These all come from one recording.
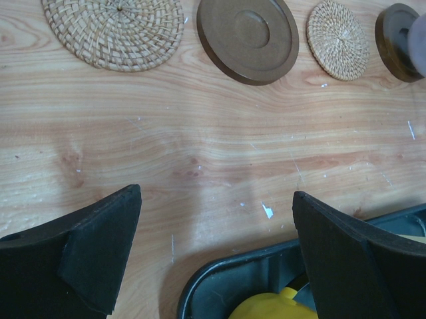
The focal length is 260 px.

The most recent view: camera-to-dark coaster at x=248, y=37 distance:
25.3cm
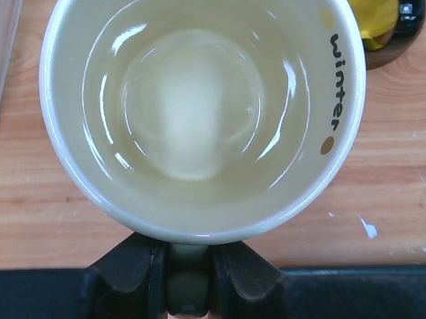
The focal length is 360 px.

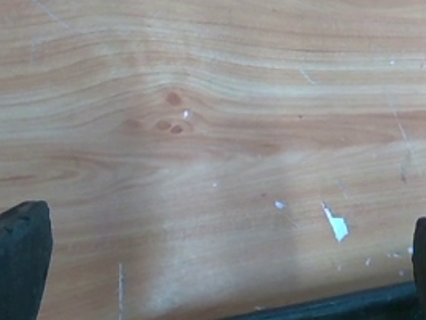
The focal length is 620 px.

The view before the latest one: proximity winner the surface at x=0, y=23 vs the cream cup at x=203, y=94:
the cream cup at x=203, y=94
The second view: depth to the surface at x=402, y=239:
25.5cm
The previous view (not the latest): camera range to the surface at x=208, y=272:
9.9cm
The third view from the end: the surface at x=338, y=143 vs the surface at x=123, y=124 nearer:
the surface at x=123, y=124
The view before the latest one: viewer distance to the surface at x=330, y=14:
9.3cm
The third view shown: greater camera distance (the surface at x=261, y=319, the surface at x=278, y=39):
the surface at x=278, y=39
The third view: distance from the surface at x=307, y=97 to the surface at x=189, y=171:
6.2cm
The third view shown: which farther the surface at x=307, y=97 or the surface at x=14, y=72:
the surface at x=307, y=97
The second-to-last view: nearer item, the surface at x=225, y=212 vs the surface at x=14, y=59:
the surface at x=225, y=212
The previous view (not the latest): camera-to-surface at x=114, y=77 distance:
11.7cm
